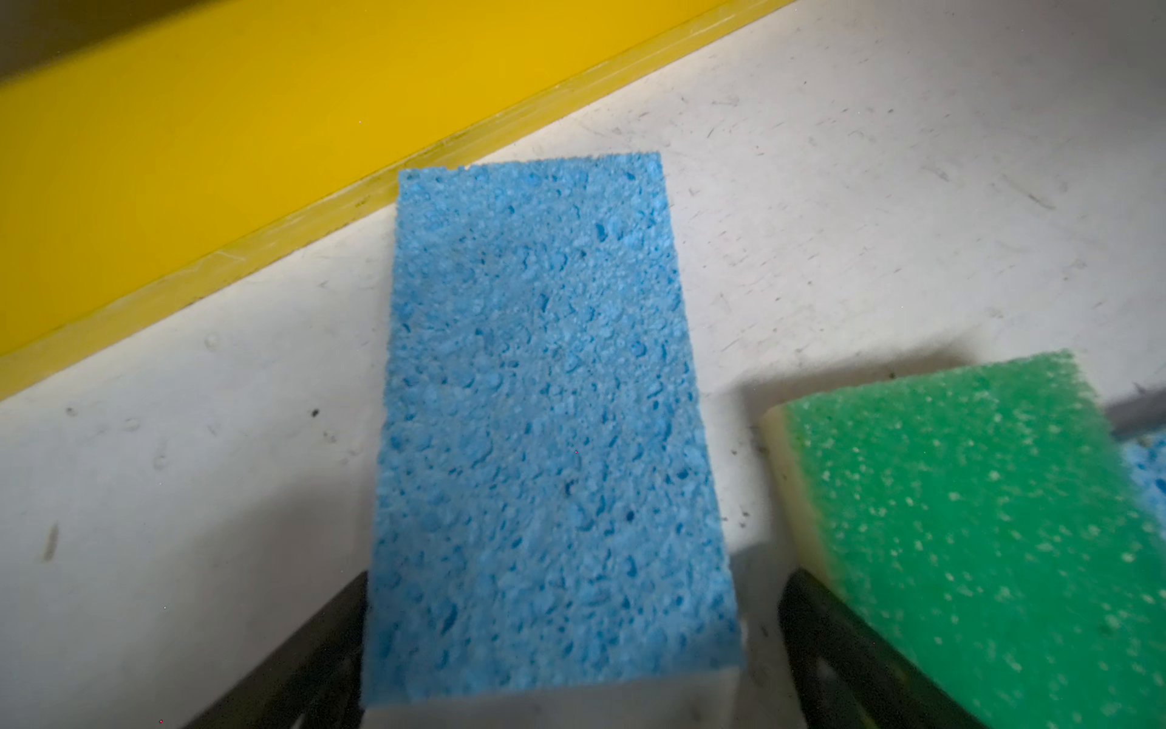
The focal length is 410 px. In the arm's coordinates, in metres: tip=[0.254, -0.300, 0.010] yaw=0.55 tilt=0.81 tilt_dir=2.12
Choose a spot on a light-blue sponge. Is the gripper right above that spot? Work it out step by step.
Light-blue sponge: pixel (542, 410)
Spot straight below the gripper: (577, 592)
Gap right in the picture ~ -0.008 m
Gap up in the picture ~ 0.038 m
Picture right, in the arm's axes = (cos(yaw), sin(yaw)) = (cos(0.55), sin(0.55)) = (0.853, 0.523)
Picture up, in the arm's axes = (-sin(yaw), cos(yaw)) = (-0.523, 0.853)
Move = gap right * picture right + gap up * picture up = -0.008 * (0.853, 0.523) + 0.038 * (-0.523, 0.853) = (-0.027, 0.028) m
Goal = tip + move = (0.254, -0.300) + (-0.027, 0.028) = (0.227, -0.272) m
Distance to move = sqrt((-0.027)**2 + 0.028**2) = 0.039 m
Lined up (within 0.02 m)? 0.039 >= 0.02, so no
